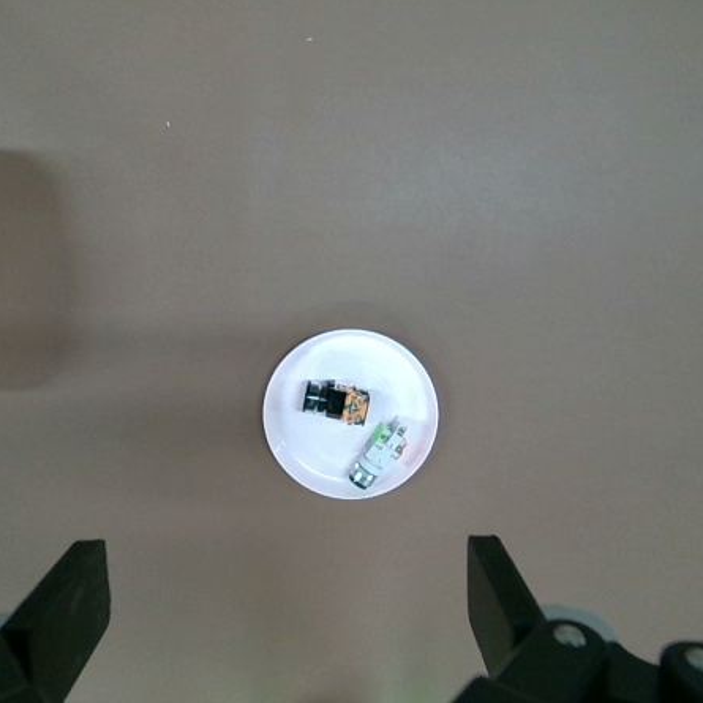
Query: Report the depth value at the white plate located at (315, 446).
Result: Approx. 665 mm
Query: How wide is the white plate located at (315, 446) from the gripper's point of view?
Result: Approx. 185 mm
